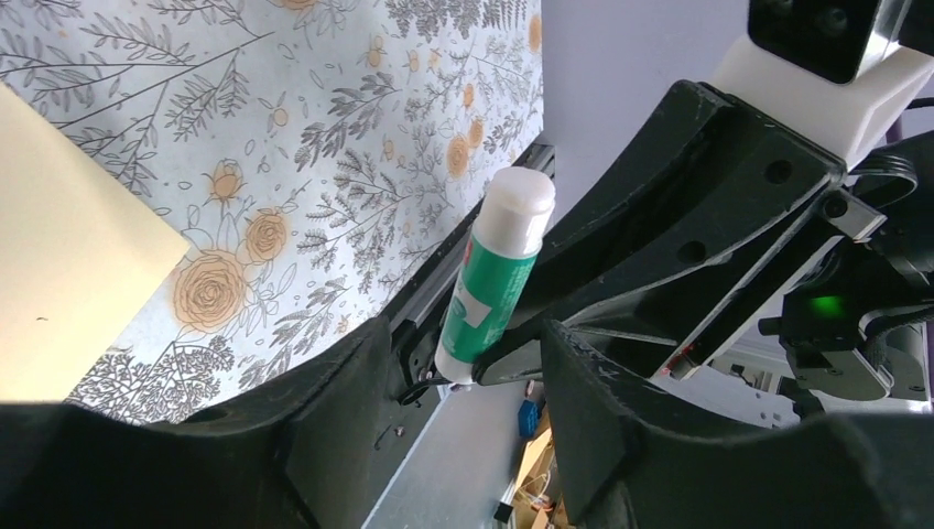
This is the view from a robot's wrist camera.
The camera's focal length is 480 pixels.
> Width of the glue stick please. Answer in inches. Answer in a sentence.
The breadth of the glue stick is about 0.7 inches.
> What's the depth to the glue stick? Answer in inches. Answer in a sentence.
The depth of the glue stick is 4.7 inches.
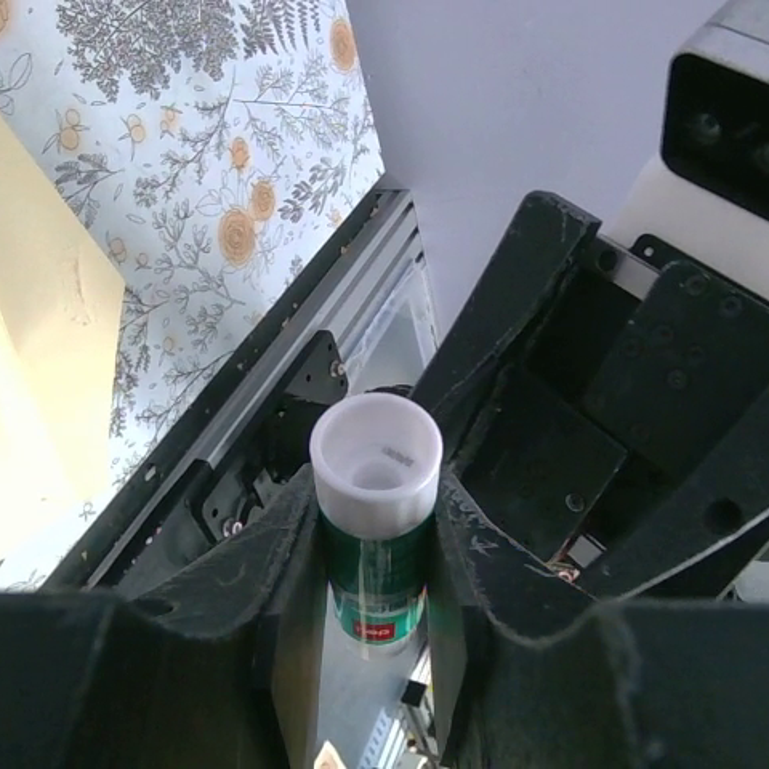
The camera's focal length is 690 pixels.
> What's the depth to the glue stick? Answer in inches. Answer in a sentence.
The depth of the glue stick is 4.2 inches.
